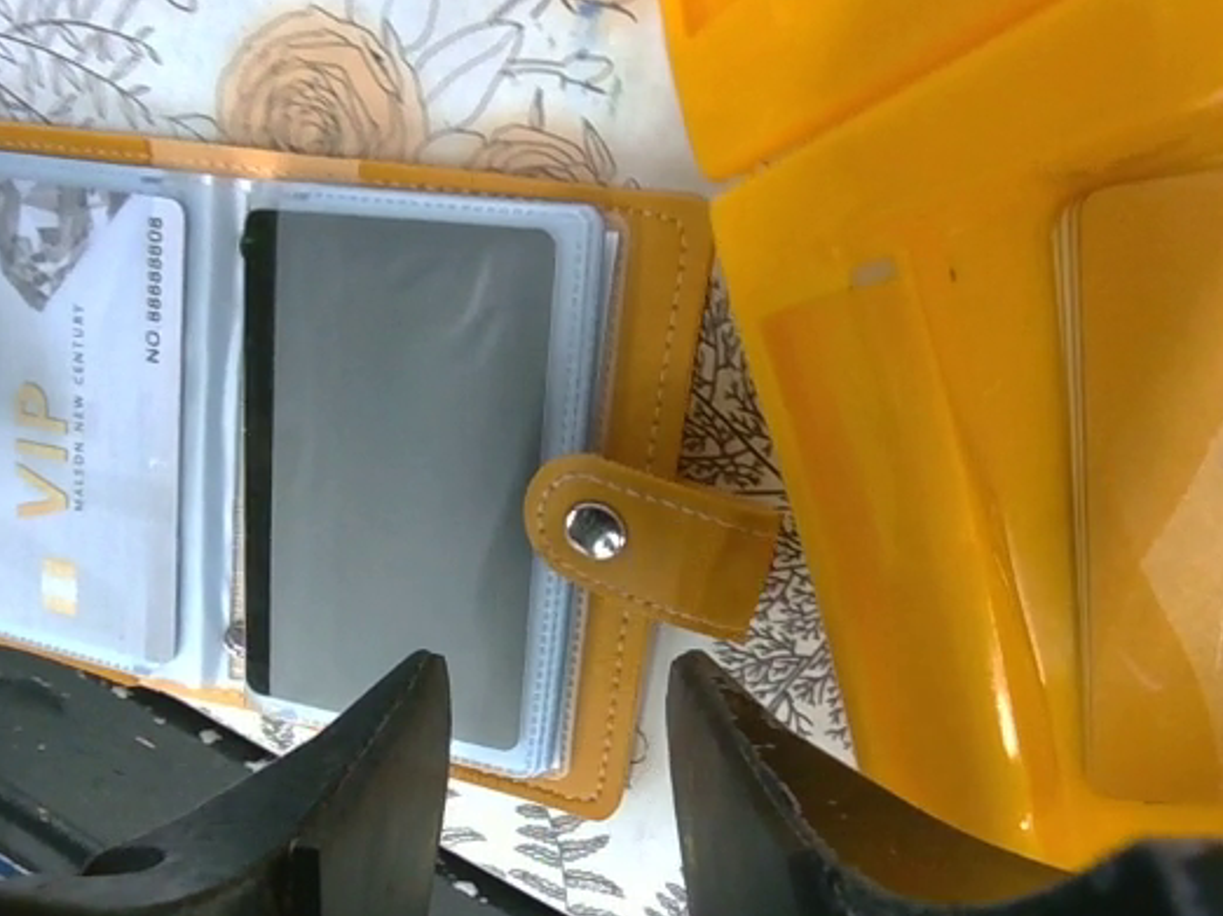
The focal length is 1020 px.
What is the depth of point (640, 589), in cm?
15.7
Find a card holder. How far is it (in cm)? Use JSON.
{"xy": [680, 575], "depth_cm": 15.5}
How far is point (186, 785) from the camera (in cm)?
21.4
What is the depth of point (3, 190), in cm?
18.7
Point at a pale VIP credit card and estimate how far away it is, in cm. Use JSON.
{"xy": [59, 256], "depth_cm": 18.7}
